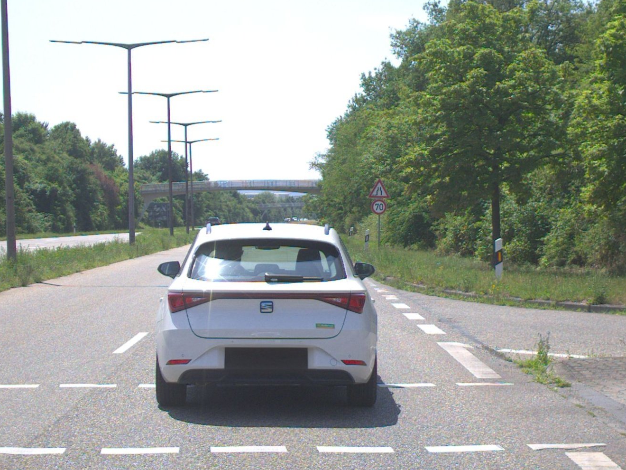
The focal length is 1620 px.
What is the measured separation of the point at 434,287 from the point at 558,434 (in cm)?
2108

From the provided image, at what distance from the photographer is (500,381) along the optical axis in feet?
48.8

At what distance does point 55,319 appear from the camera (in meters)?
23.0

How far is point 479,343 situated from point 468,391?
4.98 meters

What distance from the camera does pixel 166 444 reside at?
1078 cm

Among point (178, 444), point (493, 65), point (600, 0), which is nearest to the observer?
point (178, 444)

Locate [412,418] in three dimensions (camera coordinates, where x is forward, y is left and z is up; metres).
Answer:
(12.10, -0.74, -1.36)

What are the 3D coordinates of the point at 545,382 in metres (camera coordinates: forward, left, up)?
(14.80, -2.11, -1.33)

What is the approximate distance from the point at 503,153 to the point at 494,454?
107ft

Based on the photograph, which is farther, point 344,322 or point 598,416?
point 598,416

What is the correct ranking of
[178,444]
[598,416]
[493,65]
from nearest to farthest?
[178,444] → [598,416] → [493,65]

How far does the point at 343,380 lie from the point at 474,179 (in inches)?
1204

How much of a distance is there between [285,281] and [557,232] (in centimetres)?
3720

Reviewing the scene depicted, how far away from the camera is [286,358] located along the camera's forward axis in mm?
11468

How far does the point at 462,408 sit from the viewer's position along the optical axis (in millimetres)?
12921

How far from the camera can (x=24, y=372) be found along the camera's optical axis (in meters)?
15.4

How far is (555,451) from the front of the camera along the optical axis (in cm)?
1053

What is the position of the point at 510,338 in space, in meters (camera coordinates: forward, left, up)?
(19.68, -2.40, -1.24)

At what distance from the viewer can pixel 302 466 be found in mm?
9871

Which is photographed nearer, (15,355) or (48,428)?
(48,428)

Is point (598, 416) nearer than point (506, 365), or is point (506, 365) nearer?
point (598, 416)

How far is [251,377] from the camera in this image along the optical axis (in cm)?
1147

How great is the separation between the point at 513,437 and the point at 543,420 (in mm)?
908
